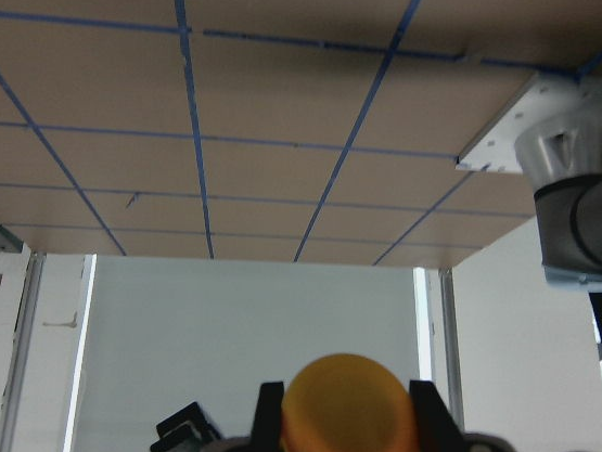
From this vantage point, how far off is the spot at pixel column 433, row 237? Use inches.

49.3 inches

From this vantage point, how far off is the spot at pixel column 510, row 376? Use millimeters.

2577 millimeters

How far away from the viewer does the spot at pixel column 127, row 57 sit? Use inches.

23.9 inches

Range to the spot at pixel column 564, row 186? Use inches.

27.0 inches

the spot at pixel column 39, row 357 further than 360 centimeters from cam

No

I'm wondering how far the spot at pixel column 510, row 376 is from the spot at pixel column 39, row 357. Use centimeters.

232.7 centimeters

